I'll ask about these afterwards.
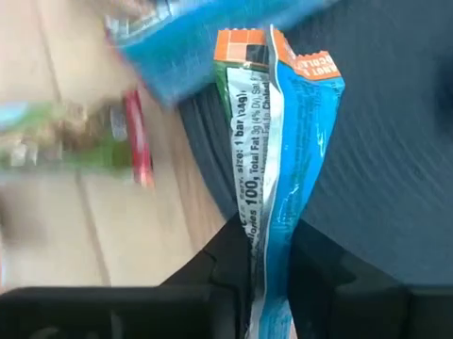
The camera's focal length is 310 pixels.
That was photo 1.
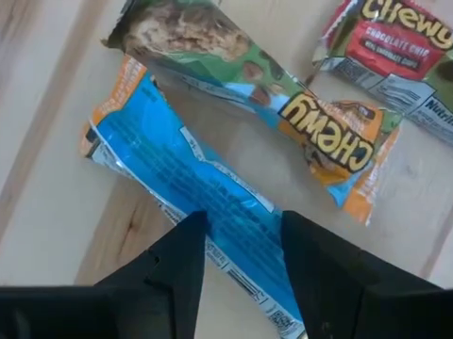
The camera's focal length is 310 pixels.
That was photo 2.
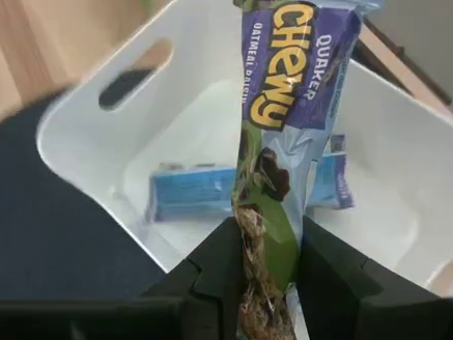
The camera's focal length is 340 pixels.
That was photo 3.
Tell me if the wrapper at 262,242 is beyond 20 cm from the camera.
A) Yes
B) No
B)

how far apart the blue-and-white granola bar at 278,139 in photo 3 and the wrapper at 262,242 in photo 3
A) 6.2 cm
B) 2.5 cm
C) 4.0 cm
B)

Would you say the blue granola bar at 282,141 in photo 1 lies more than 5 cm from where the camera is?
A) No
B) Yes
B)

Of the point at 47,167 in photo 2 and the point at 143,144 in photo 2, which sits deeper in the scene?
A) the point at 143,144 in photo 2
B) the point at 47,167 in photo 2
B)

